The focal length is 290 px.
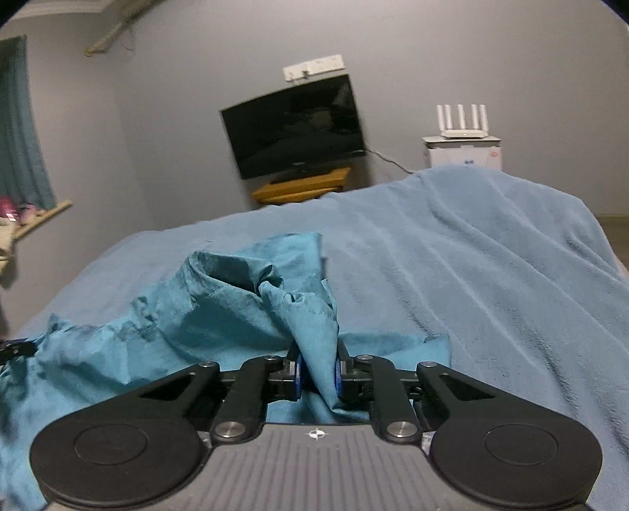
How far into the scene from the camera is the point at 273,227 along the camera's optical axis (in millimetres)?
735

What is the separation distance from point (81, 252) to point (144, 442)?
7.873ft

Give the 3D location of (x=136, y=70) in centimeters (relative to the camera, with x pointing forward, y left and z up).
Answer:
(168.9, 156.6, 173.0)

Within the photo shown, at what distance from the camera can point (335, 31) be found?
1388mm

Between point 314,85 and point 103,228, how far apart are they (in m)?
1.910

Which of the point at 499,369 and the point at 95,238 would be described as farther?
the point at 95,238

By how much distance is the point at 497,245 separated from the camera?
0.406 m

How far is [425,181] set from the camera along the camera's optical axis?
2.253 ft

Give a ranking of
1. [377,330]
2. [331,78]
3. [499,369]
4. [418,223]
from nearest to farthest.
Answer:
1. [499,369]
2. [377,330]
3. [418,223]
4. [331,78]

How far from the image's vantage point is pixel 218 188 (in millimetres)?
2159

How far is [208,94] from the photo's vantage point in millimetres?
1767

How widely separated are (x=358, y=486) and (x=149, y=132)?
2740mm

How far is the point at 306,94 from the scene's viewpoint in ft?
4.979

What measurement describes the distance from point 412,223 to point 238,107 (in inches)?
62.46

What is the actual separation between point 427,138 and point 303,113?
75.2 centimetres

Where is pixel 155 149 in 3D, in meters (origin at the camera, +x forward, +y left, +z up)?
(2.077, 1.405, 1.055)

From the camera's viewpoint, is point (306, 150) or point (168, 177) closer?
point (306, 150)

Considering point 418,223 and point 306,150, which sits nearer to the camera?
point 418,223

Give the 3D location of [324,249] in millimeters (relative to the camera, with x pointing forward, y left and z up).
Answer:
(561, -9, 45)

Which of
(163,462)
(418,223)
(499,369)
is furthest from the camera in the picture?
(418,223)

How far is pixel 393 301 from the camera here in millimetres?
392

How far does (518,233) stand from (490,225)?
2.31 inches

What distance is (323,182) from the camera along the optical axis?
159.2 cm
